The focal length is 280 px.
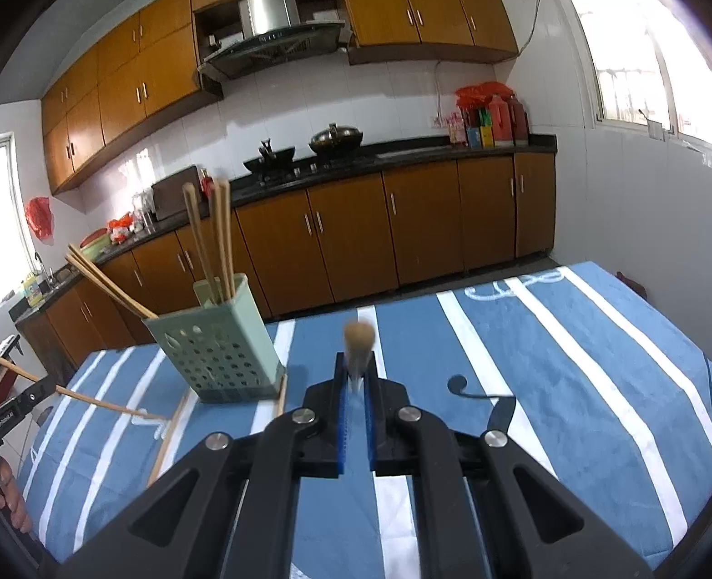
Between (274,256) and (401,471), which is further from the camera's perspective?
(274,256)

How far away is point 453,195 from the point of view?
1.38 meters

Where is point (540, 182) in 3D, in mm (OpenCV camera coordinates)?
(1143, -666, 1369)

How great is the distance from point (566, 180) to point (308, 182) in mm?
1548

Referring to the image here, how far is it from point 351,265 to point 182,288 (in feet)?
3.32

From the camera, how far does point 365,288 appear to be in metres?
1.58

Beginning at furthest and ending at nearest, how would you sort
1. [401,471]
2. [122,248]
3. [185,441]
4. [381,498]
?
[122,248] → [185,441] → [381,498] → [401,471]

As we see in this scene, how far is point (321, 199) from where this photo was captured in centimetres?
131.8

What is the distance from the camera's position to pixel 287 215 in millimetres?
1331

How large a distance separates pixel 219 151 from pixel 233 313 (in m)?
1.86

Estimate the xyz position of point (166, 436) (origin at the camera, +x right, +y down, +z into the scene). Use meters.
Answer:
(-0.248, 0.191, 0.265)

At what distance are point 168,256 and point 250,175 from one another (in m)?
0.78

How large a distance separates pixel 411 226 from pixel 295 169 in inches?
27.48

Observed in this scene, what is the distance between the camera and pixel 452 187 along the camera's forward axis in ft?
4.44

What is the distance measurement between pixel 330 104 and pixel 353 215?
2.907 ft

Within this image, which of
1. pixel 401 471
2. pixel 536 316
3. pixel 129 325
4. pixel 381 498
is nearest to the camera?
pixel 401 471

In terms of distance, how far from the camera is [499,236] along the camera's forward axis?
1.51m

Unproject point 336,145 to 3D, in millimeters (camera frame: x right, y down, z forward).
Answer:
(-103, -783, 1378)

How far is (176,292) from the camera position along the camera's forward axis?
1.43 m

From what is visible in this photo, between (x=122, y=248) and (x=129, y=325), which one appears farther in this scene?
(x=129, y=325)

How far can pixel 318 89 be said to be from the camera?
1.50 meters

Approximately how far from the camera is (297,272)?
4.884 ft

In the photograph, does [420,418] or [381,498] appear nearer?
[420,418]
